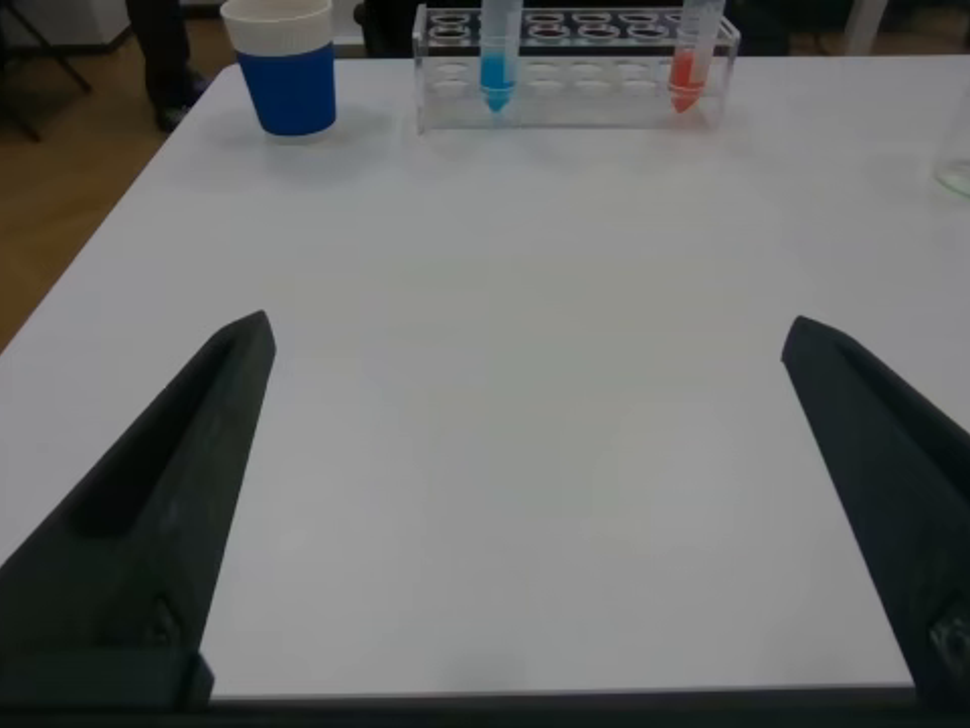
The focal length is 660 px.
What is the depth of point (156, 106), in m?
2.142
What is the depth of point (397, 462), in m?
0.280
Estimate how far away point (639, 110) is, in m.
0.518
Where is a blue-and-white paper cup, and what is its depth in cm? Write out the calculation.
Location: (279, 29)
Edges: (243, 69), (332, 66)
Size in pixels = √((332 - 243)² + (69 - 66)²) = 89 px
Actual size ≈ 6.2 cm
Distance = focal length × actual size / size in pixels = 660 × 6.2 / 89 = 46.0 cm
